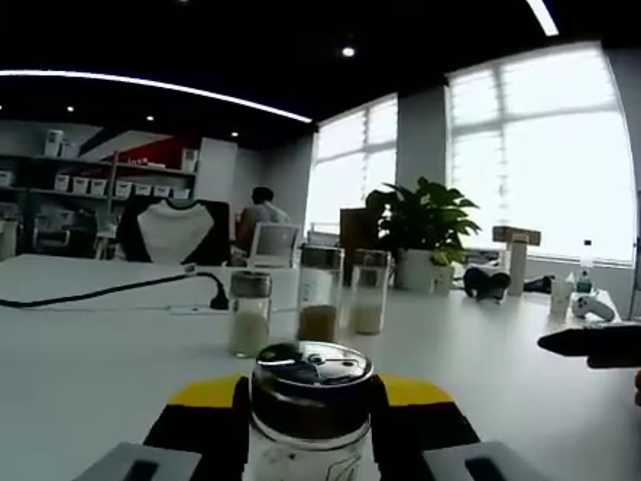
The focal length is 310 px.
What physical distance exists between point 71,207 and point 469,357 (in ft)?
16.901

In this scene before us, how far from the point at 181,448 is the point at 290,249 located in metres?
2.614

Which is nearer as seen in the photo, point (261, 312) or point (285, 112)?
point (261, 312)

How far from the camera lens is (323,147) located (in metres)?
4.323

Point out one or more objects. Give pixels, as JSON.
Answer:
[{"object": "white table", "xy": [13, 390]}]

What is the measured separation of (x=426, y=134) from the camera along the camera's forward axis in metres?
2.779

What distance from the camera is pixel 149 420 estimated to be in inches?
6.05

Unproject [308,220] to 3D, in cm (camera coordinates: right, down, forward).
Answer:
(-16.8, -28.5, 443.5)

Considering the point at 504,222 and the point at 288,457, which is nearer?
the point at 288,457

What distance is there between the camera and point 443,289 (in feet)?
2.845

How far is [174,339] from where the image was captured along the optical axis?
313 millimetres

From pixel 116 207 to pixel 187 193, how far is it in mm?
1224

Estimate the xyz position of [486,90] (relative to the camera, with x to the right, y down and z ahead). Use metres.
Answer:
(1.525, -1.366, 2.232)

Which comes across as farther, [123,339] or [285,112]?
[285,112]

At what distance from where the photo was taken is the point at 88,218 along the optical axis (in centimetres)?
364.6

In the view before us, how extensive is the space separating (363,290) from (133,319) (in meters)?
0.327

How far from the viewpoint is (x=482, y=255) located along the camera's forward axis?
1664mm

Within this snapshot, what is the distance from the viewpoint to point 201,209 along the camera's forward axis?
1.143 metres
